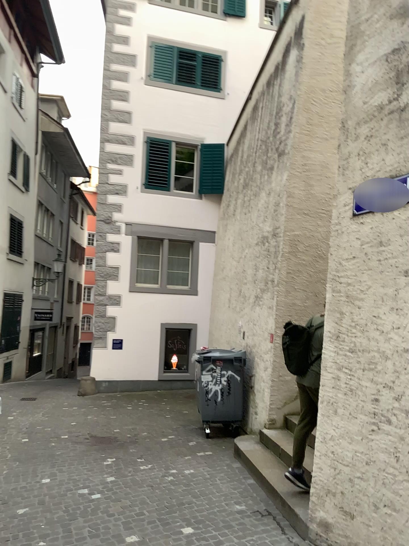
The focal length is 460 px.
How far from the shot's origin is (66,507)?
4355 millimetres

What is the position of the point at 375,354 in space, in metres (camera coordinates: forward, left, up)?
(3.22, -1.20, -0.58)

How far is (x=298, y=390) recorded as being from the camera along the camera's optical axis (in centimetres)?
439

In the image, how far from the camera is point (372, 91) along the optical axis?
359 centimetres

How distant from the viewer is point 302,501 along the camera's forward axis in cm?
399

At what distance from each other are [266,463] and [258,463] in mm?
97

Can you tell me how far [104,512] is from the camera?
4.24 meters

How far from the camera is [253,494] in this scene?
14.7 feet

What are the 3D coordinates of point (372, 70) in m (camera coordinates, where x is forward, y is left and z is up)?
(3.61, -1.33, 1.59)

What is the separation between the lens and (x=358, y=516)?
3.18m

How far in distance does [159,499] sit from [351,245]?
9.99 ft

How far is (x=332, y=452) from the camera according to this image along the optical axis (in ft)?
11.4

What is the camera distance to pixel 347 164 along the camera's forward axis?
3760mm

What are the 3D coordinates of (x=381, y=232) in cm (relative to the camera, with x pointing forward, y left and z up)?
(332, -128, 28)
